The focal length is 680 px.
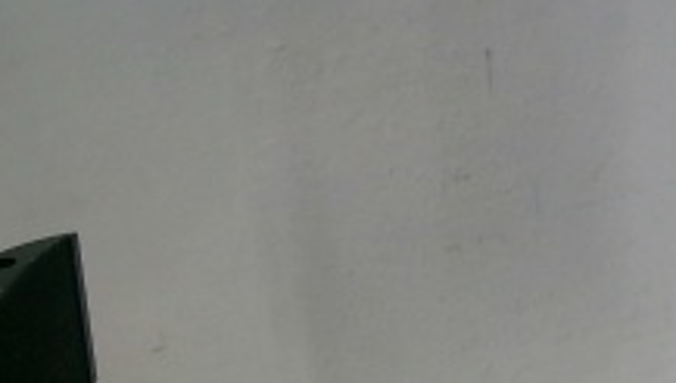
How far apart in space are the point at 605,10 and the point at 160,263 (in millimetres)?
179

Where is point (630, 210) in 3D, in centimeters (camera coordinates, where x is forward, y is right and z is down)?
(26.2, 11.2, 0.7)

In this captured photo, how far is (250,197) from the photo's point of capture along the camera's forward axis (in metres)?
0.239

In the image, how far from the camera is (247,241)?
0.800 ft

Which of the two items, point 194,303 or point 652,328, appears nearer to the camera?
point 194,303

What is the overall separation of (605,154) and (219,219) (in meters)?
0.144

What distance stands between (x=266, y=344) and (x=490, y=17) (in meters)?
0.144

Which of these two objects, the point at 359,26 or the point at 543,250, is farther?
the point at 543,250

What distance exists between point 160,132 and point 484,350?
0.152 meters

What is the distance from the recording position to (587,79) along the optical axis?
0.799 ft

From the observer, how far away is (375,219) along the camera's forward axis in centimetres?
24.8

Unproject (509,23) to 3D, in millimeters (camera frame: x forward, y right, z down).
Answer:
(234, 58, -57)

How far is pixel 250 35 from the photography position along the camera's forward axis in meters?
0.223

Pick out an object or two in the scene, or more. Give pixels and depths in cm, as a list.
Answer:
- bare sheet [366, 157]: 24.1 cm

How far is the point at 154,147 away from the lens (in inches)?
9.02

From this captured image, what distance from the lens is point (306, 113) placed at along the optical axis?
0.765 ft

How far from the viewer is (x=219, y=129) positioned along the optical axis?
23.0cm
